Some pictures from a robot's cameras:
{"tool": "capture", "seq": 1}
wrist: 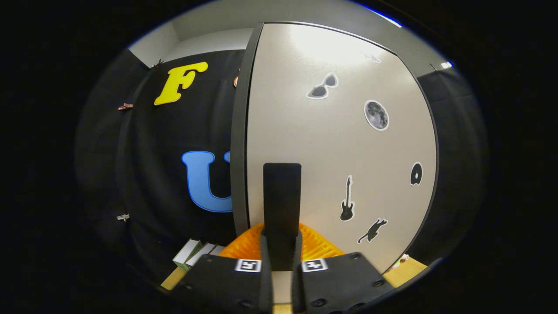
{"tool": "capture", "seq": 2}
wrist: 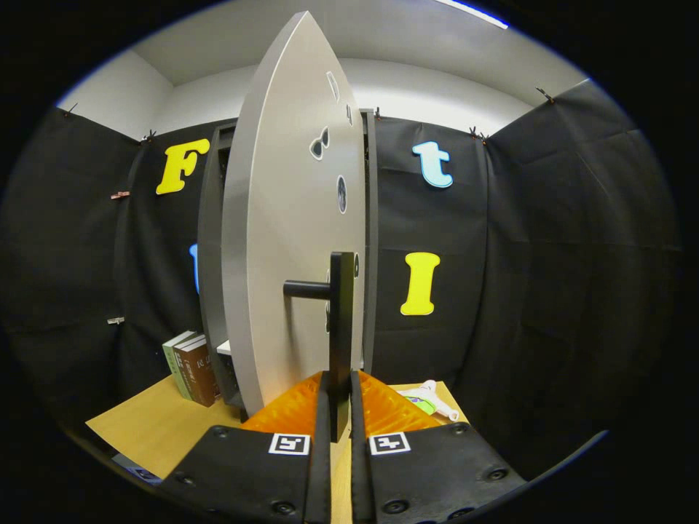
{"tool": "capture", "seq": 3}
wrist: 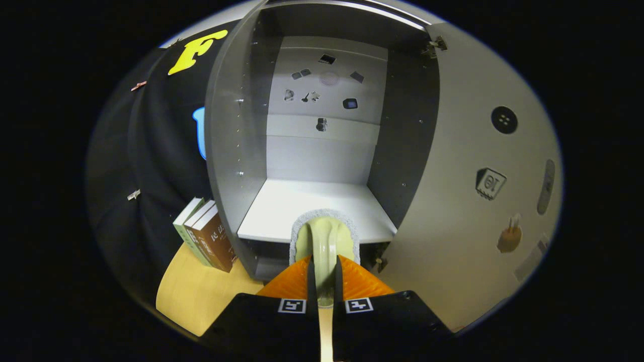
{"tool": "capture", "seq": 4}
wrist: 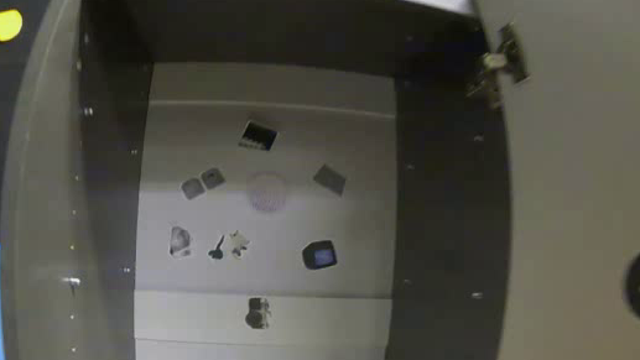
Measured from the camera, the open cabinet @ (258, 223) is 51.6 centimetres away.
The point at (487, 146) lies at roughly 33.9 centimetres from the camera.
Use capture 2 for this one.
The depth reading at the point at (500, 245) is 94.4 centimetres.
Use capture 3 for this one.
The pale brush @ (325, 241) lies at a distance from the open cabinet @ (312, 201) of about 28.7 centimetres.
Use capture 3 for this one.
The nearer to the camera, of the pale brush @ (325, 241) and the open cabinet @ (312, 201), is the pale brush.
